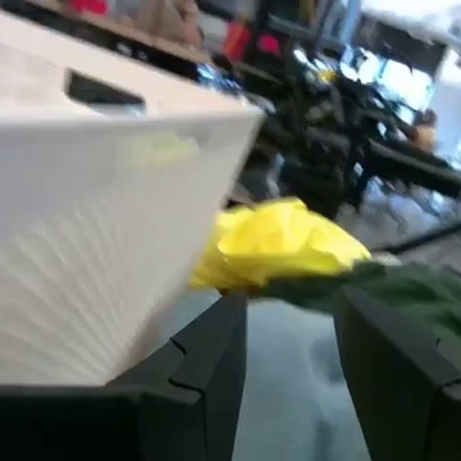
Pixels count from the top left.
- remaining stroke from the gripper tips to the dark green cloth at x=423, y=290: 0.263 m
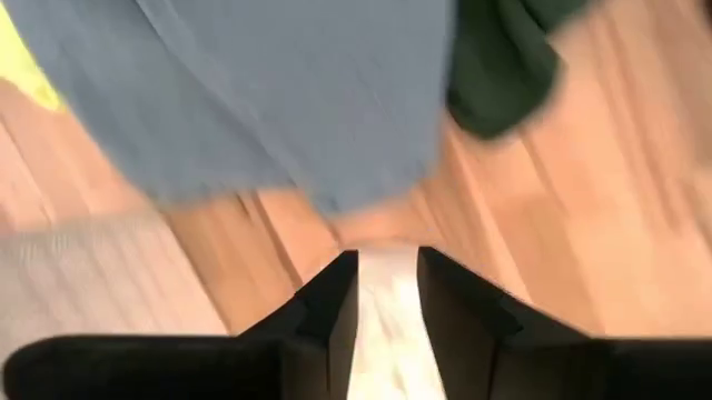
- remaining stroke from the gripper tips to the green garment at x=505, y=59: 0.190 m
